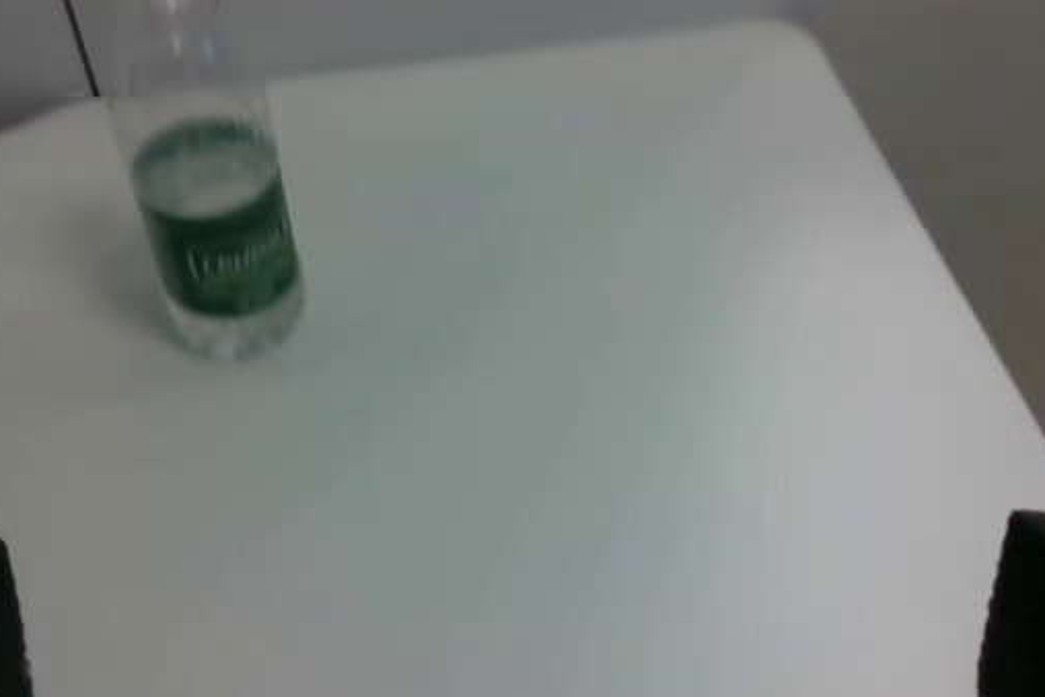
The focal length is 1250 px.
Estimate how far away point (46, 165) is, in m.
0.61
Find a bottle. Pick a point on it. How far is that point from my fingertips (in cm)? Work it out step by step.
Where the fingertips would meet: at (509, 639), depth ~ 12.0 cm
Bottle: at (194, 132), depth ~ 46.4 cm
Forward = object depth - fingertip depth = 46.4 - 12.0 = 34.4 cm
Right of the fingertips ~ -10.9 cm
Down from the fingertips ~ -10.2 cm
Total distance = sqrt(forward**2 + right**2 + down**2) = sqrt(34.4**2 + (-10.9)**2 + (-10.2)**2) = 37.5 cm
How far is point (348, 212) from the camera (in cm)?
60.1
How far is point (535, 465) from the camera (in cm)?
48.9
